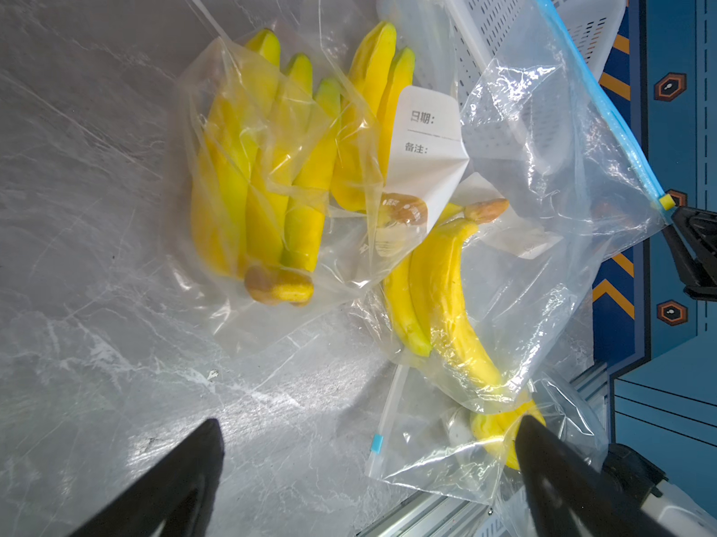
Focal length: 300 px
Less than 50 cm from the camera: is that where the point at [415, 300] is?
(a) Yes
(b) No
a
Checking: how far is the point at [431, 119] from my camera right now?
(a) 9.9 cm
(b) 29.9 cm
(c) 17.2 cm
c
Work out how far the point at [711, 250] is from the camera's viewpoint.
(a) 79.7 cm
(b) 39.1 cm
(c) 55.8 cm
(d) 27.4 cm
d
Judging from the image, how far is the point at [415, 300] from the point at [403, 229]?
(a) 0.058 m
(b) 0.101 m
b
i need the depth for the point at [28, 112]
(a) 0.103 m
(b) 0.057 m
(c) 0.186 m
c
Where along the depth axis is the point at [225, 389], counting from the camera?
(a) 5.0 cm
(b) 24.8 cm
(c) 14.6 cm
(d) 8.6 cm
b
